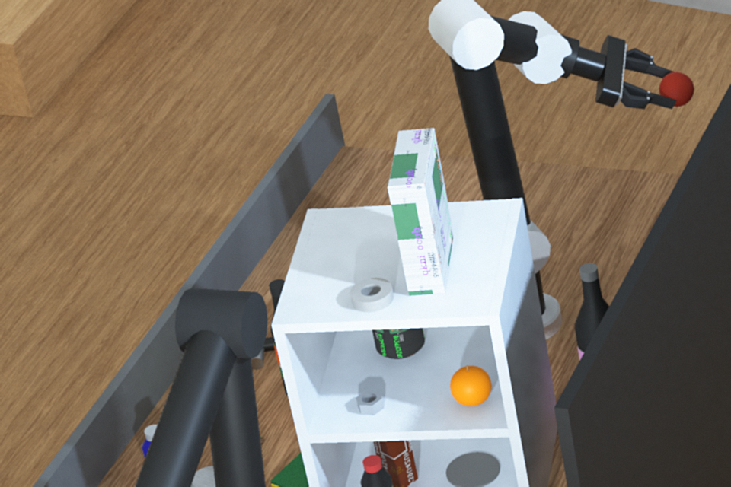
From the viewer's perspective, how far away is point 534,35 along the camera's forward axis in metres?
4.667

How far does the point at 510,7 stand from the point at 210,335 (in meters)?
3.237

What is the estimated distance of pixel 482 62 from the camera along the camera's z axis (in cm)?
452.3

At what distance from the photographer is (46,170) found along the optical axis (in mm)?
6892

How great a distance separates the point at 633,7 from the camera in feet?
23.187

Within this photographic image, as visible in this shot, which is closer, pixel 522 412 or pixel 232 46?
pixel 522 412

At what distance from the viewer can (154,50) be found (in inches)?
287.98

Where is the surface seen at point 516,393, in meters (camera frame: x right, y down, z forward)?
(0.238, 0.235, 4.266)

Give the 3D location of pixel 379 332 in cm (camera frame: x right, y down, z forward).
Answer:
(2.3, 14.6, 444.8)

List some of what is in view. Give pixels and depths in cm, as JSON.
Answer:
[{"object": "box", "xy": [421, 211], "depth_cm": 413.4}]

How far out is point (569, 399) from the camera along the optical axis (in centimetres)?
372.4

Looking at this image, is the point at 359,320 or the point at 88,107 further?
the point at 88,107

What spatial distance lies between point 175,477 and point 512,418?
1.893ft

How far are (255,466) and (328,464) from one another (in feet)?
0.936

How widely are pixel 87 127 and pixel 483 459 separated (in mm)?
2719

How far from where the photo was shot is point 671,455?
4.158 metres

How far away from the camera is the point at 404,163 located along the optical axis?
416.0 cm

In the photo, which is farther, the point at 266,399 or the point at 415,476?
the point at 266,399
